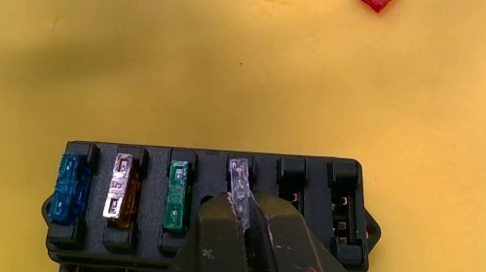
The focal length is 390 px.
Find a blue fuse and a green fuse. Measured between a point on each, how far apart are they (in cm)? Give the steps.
Blue fuse: pixel (73, 182), depth ≈ 11.7 cm
Green fuse: pixel (177, 211), depth ≈ 11.3 cm
Difference in the image plane ≈ 3.3 cm
Depth difference = 11.7 − 11.3 = 0.4 cm
Distance = √(difference in the image plane² + depth difference²) = √(3.3² + 0.4²) = 3.3 cm
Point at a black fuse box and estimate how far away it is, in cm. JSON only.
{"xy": [103, 256], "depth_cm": 11.3}
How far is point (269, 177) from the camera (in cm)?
12.2
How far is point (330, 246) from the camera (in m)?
0.11
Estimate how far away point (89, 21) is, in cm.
16.9
